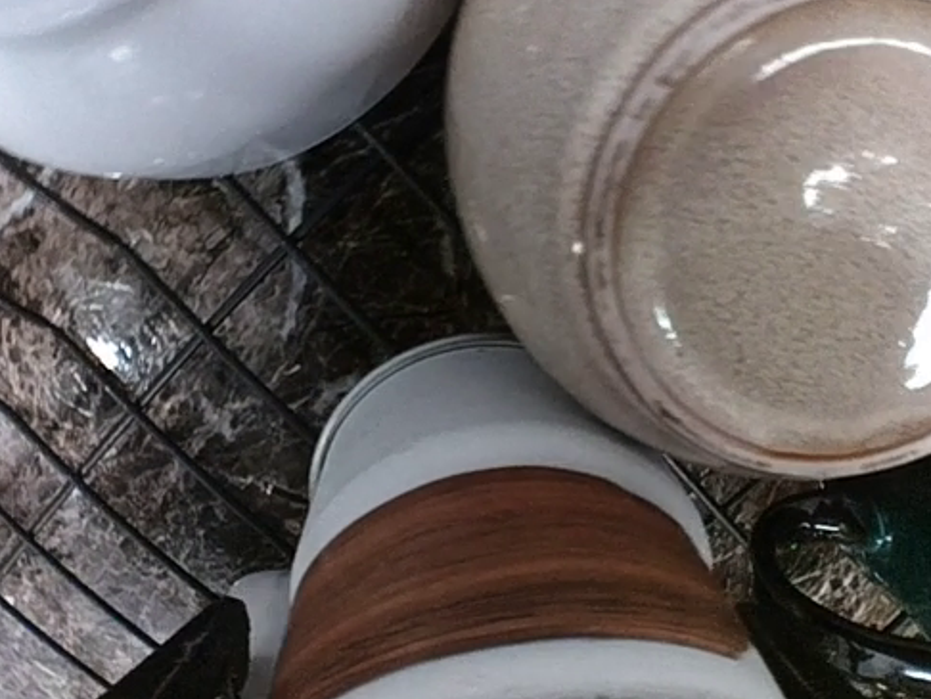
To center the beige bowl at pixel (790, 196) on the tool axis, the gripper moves 2.9cm right and 7.2cm up.
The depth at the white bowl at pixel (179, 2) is 6.7cm.
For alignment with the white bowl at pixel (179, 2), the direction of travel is left.
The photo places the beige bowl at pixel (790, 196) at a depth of 5.7cm.
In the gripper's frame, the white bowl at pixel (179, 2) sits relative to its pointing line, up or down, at 9.2cm up.
